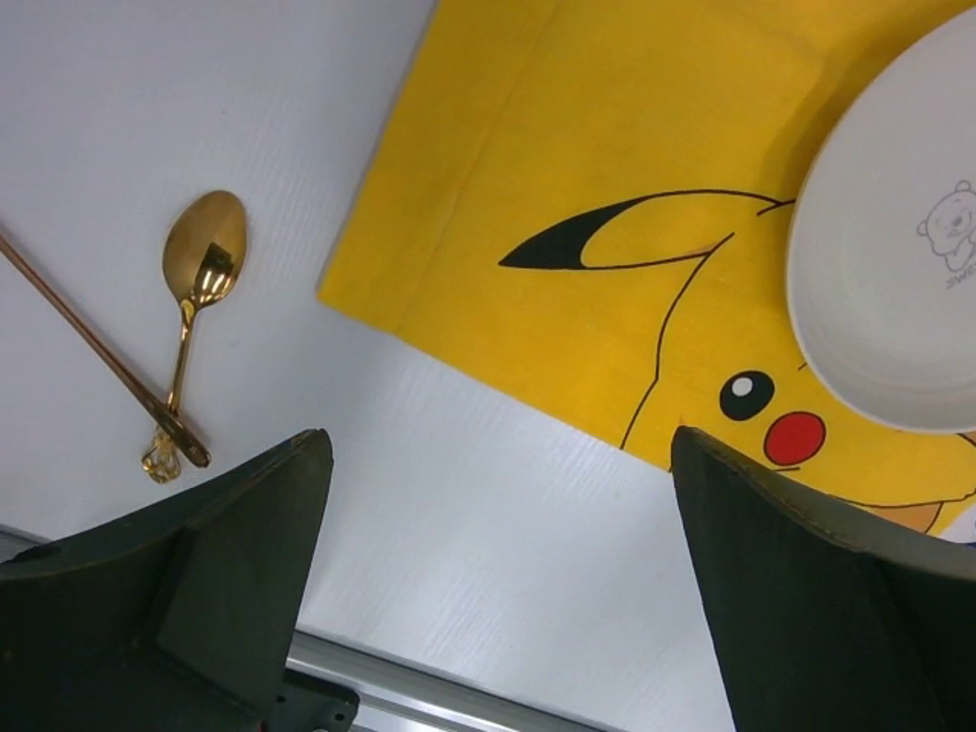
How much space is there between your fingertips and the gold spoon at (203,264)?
19.7 cm.
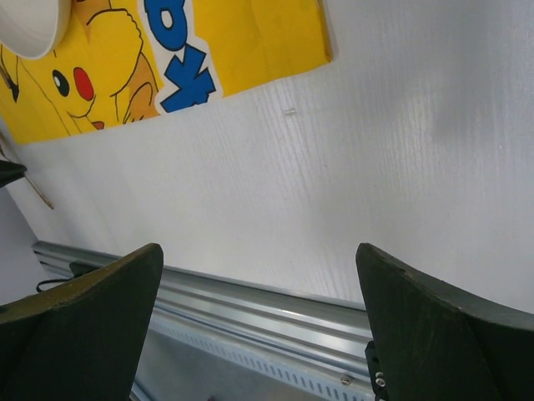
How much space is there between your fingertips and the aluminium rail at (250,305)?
25.0 cm.
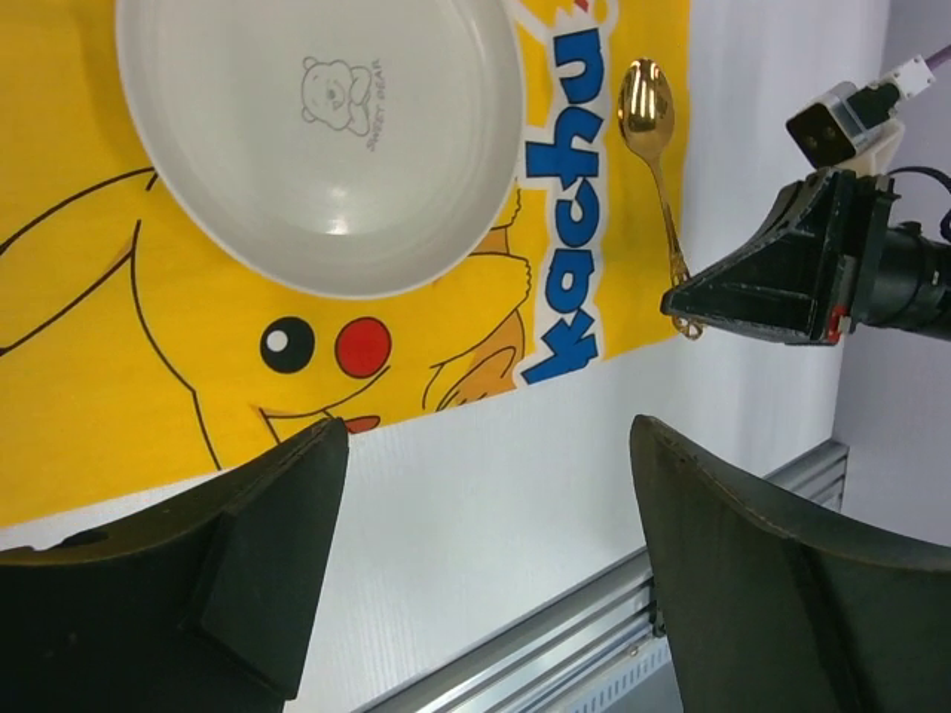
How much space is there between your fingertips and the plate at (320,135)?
20.4 cm.
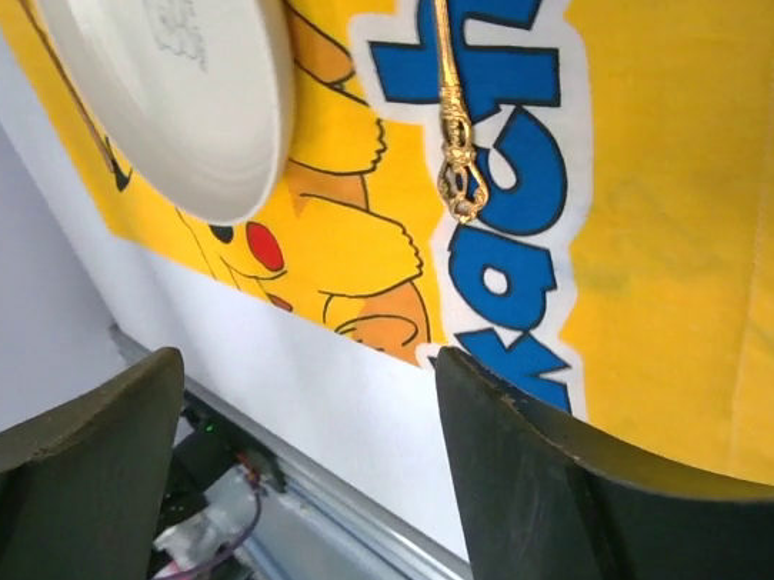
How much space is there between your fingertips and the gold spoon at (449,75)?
9.9 cm.
